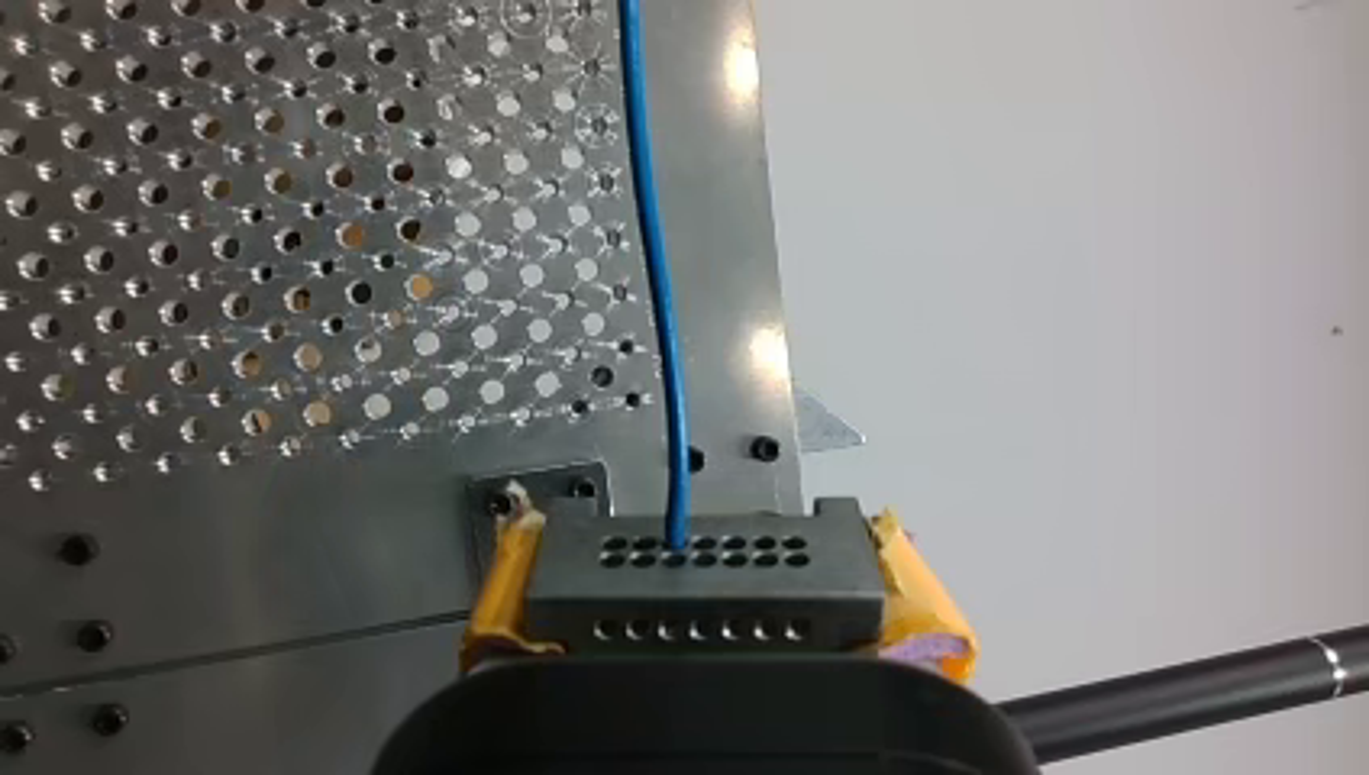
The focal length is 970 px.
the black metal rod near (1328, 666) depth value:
46.3 centimeters
